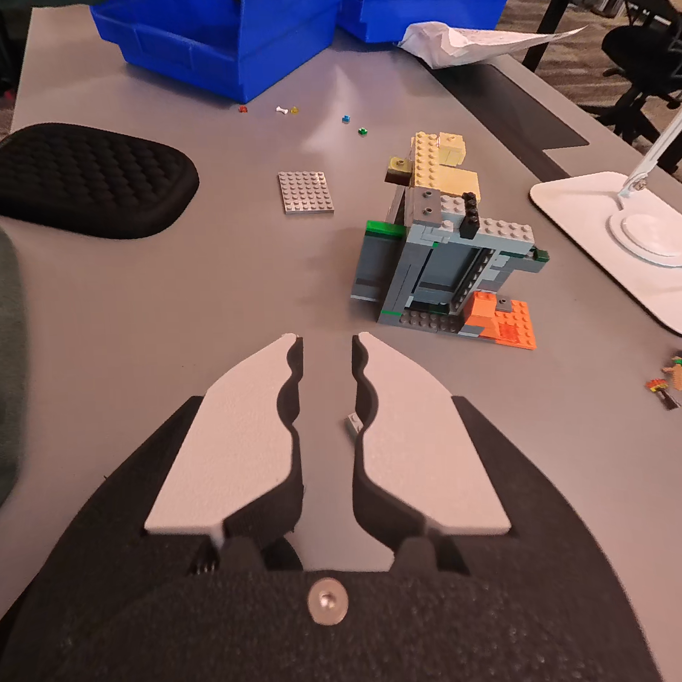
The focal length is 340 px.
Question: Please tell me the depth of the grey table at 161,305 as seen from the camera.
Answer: 25.9 centimetres.

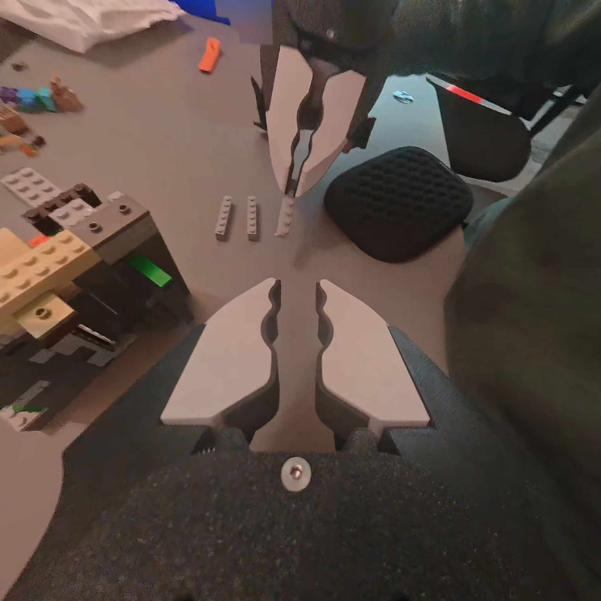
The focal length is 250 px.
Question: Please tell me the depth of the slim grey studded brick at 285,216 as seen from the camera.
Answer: 20.7 centimetres.

